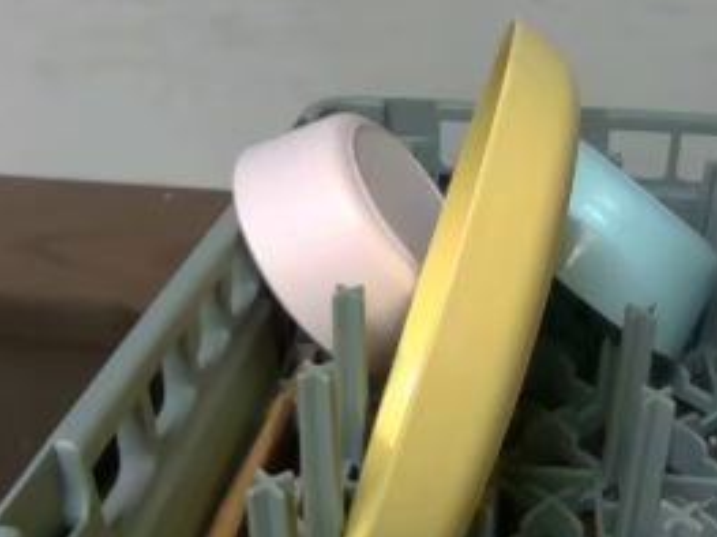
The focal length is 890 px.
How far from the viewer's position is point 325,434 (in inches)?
11.04

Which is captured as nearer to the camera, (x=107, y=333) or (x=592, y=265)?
(x=592, y=265)

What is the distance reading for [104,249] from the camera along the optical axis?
0.569 metres

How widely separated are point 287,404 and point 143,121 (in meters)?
0.328

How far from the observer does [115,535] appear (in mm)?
255

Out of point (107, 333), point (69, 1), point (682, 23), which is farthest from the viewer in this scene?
point (69, 1)

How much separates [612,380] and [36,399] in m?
0.264

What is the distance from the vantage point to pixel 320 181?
35.7 cm

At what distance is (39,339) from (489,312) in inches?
13.54

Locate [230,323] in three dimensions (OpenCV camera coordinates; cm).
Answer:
(-4.9, 2.2, 35.4)

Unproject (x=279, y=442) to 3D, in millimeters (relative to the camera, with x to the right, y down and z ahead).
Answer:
(-31, 72, 364)

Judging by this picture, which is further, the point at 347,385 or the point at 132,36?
the point at 132,36

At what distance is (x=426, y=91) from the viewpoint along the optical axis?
59.0cm

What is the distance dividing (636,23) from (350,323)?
33.1 cm

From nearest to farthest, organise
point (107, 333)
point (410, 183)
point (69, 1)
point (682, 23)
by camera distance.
1. point (410, 183)
2. point (107, 333)
3. point (682, 23)
4. point (69, 1)

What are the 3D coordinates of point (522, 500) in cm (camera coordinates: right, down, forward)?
(6.2, 8.8, 32.7)

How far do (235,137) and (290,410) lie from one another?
298mm

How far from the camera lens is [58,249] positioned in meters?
0.571

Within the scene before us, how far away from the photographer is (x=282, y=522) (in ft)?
0.751

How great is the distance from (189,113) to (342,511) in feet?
1.304

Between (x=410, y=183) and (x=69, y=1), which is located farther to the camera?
(x=69, y=1)

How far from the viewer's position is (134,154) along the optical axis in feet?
2.145

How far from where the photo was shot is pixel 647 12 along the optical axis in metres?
0.539
